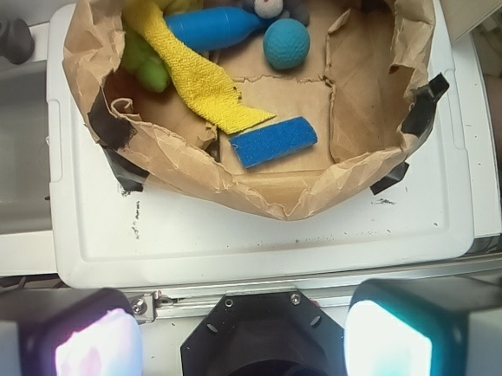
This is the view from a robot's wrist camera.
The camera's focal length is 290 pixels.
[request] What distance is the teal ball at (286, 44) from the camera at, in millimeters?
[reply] 234 mm from the camera.
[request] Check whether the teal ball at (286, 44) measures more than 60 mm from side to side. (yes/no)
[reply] no
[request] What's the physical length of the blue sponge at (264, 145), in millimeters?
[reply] Estimated 69 mm.
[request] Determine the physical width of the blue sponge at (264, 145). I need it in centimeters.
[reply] Close to 2.8 cm.
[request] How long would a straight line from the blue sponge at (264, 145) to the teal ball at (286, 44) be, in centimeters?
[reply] My estimate is 8.5 cm.
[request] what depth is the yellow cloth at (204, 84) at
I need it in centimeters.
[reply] The depth is 24.2 cm.
